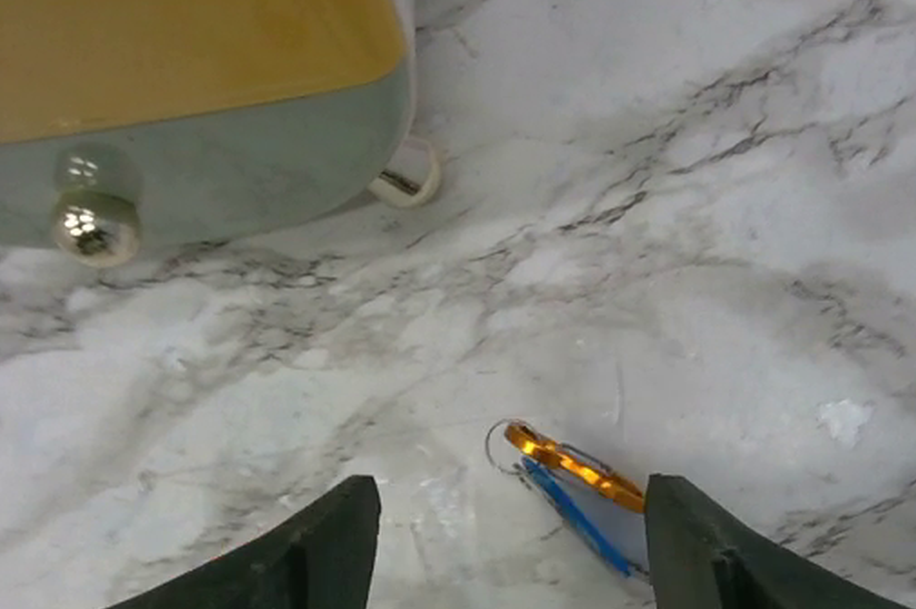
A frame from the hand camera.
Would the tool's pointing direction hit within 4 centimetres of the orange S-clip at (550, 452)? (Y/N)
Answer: N
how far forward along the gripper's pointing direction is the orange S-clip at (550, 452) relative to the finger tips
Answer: approximately 5.1 centimetres
